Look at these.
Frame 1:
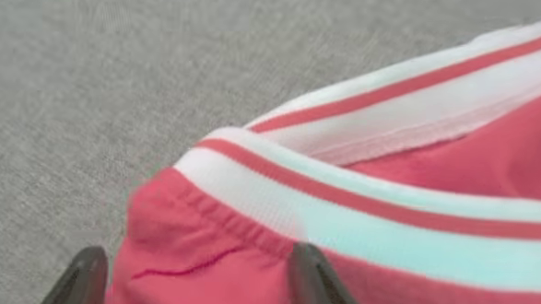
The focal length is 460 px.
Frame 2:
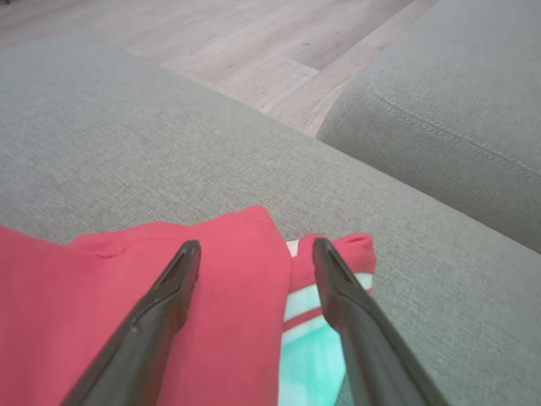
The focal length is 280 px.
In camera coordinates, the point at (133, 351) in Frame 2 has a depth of 6.0 cm.
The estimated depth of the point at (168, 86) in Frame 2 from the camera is 28.3 cm.
